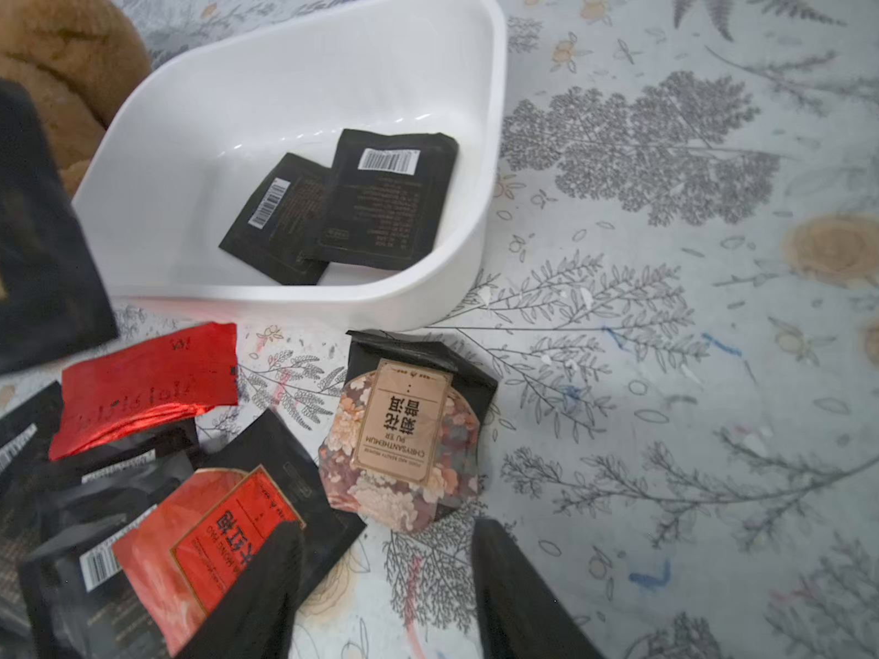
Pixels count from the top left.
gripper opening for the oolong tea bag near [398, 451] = 6.8 cm.
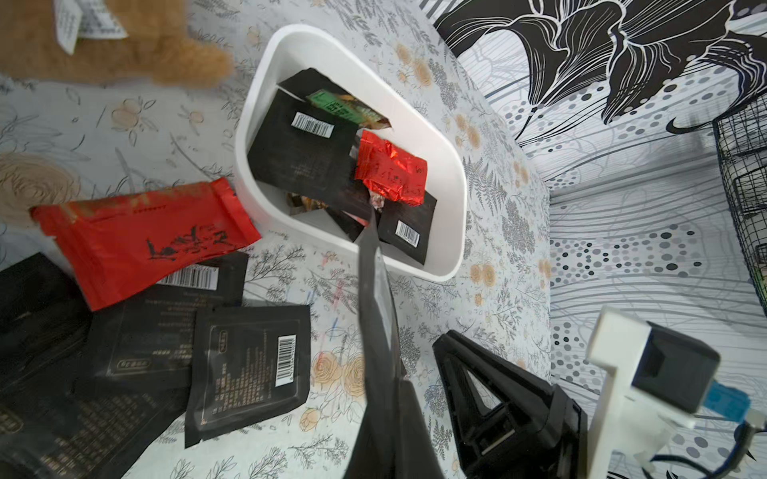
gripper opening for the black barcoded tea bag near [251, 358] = 8.4 cm.
